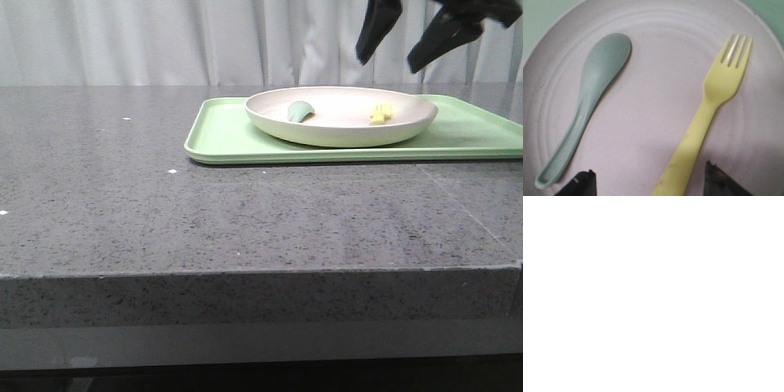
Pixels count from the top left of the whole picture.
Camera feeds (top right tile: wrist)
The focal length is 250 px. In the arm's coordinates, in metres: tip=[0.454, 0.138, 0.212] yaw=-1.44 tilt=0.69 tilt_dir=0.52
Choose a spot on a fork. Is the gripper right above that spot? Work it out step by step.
Fork: at (699, 129)
Going straight down, the gripper lands at: (680, 188)
Error right in the picture ~ 0.017 m
Error up in the picture ~ 0.043 m
Picture right, in the arm's axes = (cos(yaw), sin(yaw)) = (cos(-1.44), sin(-1.44)) = (0.130, -0.991)
Picture up, in the arm's axes = (-sin(yaw), cos(yaw)) = (0.991, 0.130)
Move = error right * picture right + error up * picture up = 0.017 * (0.130, -0.991) + 0.043 * (0.991, 0.130) = (0.045, -0.011) m
New position = tip + move = (0.454, 0.138) + (0.045, -0.011) = (0.499, 0.127) m
Distance to move = sqrt(0.045**2 + (-0.011)**2) = 0.046 m
Lined up (within 0.02 m)? 0.046 >= 0.02, so no
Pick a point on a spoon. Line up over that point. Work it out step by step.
Spoon: at (585, 106)
Going straight down, the gripper lands at: (680, 188)
Error right in the picture ~ -0.078 m
Error up in the picture ~ 0.070 m
Picture right, in the arm's axes = (cos(yaw), sin(yaw)) = (cos(-1.44), sin(-1.44)) = (0.130, -0.991)
Picture up, in the arm's axes = (-sin(yaw), cos(yaw)) = (0.991, 0.130)
Move = error right * picture right + error up * picture up = -0.078 * (0.130, -0.991) + 0.070 * (0.991, 0.130) = (0.059, 0.086) m
New position = tip + move = (0.454, 0.138) + (0.059, 0.086) = (0.513, 0.224) m
Distance to move = sqrt(0.059**2 + 0.086**2) = 0.104 m
Lined up before moving (within 0.02 m)? 0.104 >= 0.02, so no
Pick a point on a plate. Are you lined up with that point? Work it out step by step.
Plate: at (645, 119)
Going straight down, the gripper lands at: (680, 188)
Error right in the picture ~ -0.028 m
Error up in the picture ~ 0.056 m
Picture right, in the arm's axes = (cos(yaw), sin(yaw)) = (cos(-1.44), sin(-1.44)) = (0.130, -0.991)
Picture up, in the arm's axes = (-sin(yaw), cos(yaw)) = (0.991, 0.130)
Move = error right * picture right + error up * picture up = -0.028 * (0.130, -0.991) + 0.056 * (0.991, 0.130) = (0.052, 0.035) m
New position = tip + move = (0.454, 0.138) + (0.052, 0.035) = (0.506, 0.173) m
Distance to move = sqrt(0.052**2 + 0.035**2) = 0.063 m
Lined up (within 0.02 m)? 0.063 >= 0.02, so no
